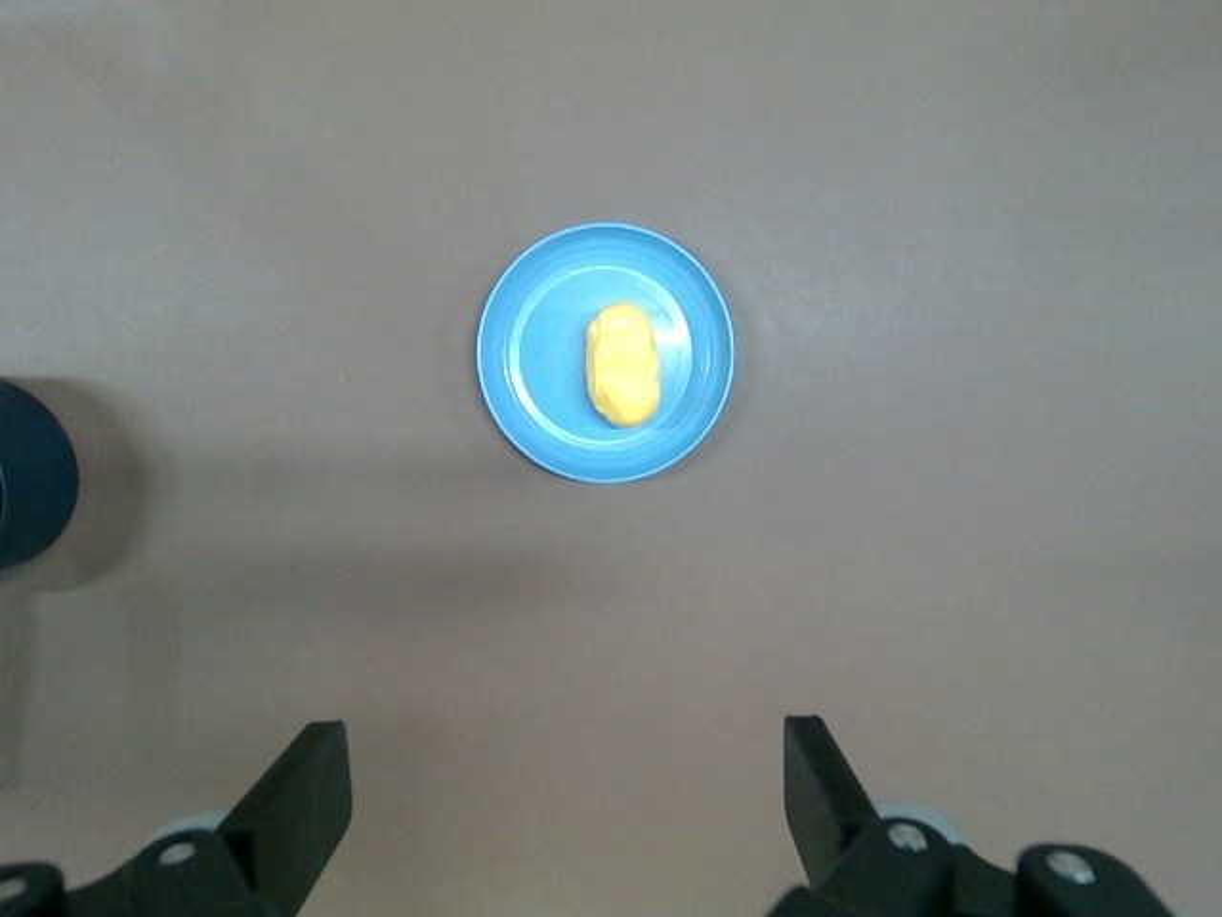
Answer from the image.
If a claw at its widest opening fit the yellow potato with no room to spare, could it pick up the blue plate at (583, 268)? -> no
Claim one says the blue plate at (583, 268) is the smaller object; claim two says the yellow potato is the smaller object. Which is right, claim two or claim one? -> claim two
